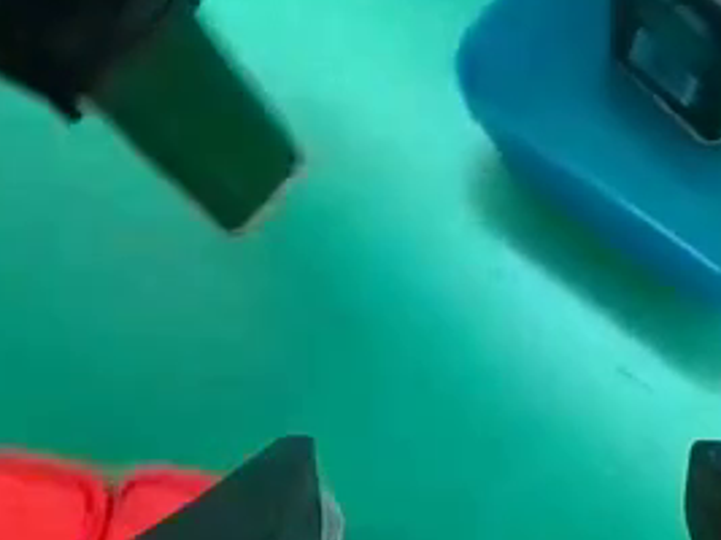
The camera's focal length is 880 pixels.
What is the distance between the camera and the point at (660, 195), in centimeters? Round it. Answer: 32 cm
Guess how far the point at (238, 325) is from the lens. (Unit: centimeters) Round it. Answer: 34 cm
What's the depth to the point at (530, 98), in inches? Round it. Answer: 13 in
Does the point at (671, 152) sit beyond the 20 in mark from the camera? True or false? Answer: false
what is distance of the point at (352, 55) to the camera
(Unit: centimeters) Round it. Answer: 36 cm
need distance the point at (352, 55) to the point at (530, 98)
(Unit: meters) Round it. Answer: 0.08 m
